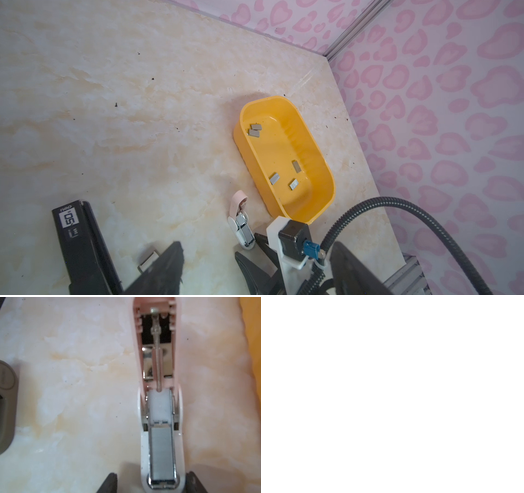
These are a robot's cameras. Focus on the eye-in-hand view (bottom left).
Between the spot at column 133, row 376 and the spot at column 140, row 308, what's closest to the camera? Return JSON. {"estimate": "spot at column 140, row 308"}
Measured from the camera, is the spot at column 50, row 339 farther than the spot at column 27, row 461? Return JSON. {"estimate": true}
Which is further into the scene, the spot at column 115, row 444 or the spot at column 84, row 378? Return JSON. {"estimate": "spot at column 84, row 378"}
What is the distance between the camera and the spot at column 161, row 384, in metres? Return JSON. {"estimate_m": 0.091}
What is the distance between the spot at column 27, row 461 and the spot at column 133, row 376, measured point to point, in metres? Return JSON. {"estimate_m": 0.096}
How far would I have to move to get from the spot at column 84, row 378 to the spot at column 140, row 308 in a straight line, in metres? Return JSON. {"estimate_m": 0.086}
